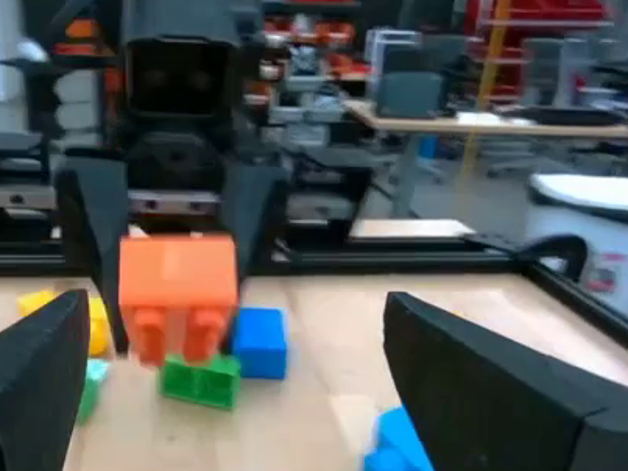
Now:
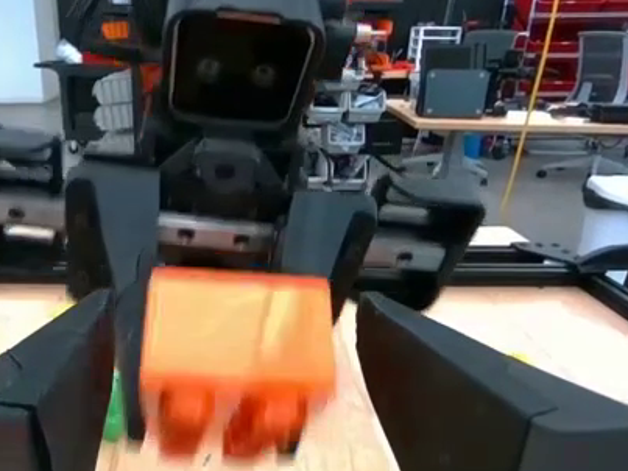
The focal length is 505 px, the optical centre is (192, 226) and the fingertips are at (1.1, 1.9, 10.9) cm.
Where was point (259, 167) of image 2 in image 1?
[204, 151]
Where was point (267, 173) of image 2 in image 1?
[211, 155]
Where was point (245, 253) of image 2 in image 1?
[197, 215]
